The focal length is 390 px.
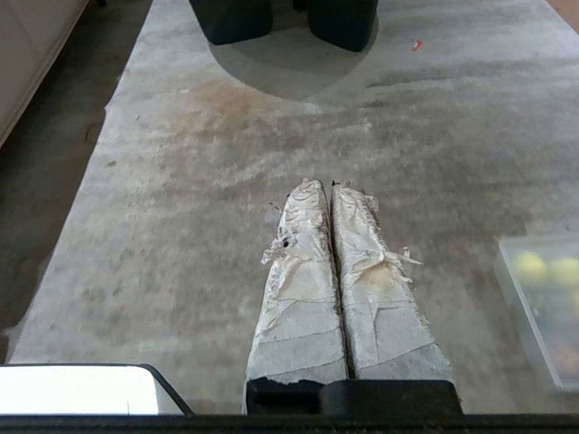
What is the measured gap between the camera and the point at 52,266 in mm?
871

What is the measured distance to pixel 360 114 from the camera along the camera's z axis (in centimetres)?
108.3

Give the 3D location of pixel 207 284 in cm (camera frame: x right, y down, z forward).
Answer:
(-17.0, 14.2, 81.1)

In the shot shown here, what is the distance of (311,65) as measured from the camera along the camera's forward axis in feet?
4.084

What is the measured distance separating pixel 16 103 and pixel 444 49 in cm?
124.3

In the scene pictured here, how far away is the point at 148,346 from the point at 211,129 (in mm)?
609

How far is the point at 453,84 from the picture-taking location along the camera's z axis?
3.712 feet

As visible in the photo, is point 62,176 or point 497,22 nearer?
point 62,176

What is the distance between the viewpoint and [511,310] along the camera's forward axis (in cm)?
72.8

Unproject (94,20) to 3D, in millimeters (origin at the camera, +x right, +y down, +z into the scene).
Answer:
(-780, -787, 1558)

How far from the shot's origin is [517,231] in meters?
0.822

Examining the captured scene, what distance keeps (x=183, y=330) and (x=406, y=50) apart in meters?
1.084

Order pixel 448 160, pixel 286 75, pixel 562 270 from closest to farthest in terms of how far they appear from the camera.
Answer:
pixel 562 270 → pixel 448 160 → pixel 286 75

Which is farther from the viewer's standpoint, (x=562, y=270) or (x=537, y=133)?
(x=537, y=133)

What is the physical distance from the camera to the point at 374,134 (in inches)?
40.51

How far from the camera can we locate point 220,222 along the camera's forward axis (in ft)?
2.962

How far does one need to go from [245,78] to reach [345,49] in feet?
1.149

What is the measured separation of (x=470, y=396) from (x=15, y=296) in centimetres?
92.2

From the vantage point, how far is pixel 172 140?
1.084 m

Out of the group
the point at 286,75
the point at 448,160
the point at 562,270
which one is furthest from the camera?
the point at 286,75

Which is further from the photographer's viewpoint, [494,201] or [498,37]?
[498,37]

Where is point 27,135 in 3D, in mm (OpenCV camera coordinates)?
(-782, -243, 1160)

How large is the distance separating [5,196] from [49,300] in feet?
1.260
